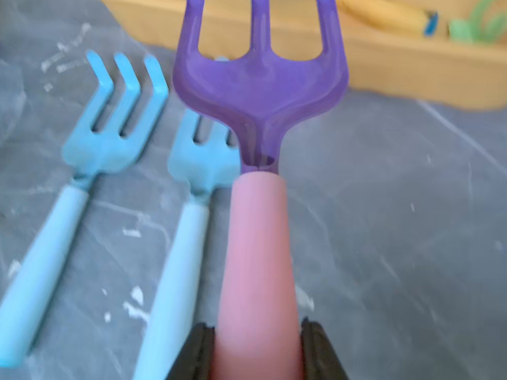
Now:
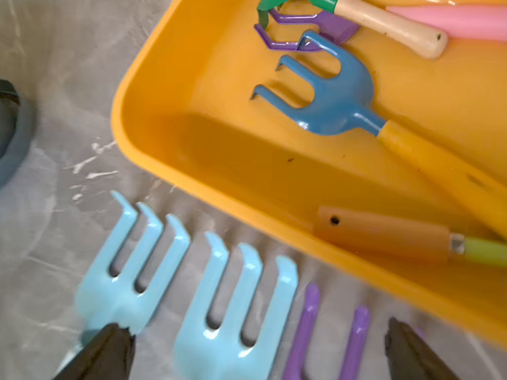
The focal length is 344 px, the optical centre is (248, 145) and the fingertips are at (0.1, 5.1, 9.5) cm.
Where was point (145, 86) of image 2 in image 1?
out of view
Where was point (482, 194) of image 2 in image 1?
[391, 7]
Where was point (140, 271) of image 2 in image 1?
[123, 124]
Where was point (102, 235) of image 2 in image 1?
[80, 109]
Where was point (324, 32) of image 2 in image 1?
out of view
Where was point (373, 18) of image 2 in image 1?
out of view
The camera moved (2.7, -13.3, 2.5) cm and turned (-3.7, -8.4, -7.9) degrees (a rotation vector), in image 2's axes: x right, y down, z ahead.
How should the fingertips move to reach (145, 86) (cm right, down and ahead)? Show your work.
Match in image 1: out of view, so can't triangulate
Depth ~ 26.0 cm
Right of the camera ~ -7.9 cm
Down from the camera ~ -4.2 cm
From the fingertips = (right, down, depth) - fingertips = (-7.9, -4.2, 26.0) - (0.1, 5.1, 9.5) = (-8.0, -9.3, 16.5) cm
If I closed now, would that point be between the fingertips? no
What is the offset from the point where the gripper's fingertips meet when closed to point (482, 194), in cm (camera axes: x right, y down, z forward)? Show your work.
Match in image 1: (391, 7)
Lens distortion: small
Without the rotation = (391, 7) rotated by (3.7, 8.4, 7.9) degrees = (482, -5)
Shift in y = -5 - 194 = -199 px
Pixels from centre = -5 - 145 = -150 px
Depth = (focal length * move down - pixels from centre * move ahead) / shift = (344 * (-13.3) - (-150) * 2.5) / (-199) = (-4575.2 - (-375)) / (-199) = -4200.2 / (-199) = 21.1 cm
Right of the camera ~ 14.3 cm
Down from the camera ~ 2.8 cm
From the fingertips = (right, down, depth) - fingertips = (14.3, 2.8, 21.1) - (0.1, 5.1, 9.5) = (14.2, -2.3, 11.6) cm
If I closed now, would that point be between the fingertips? no
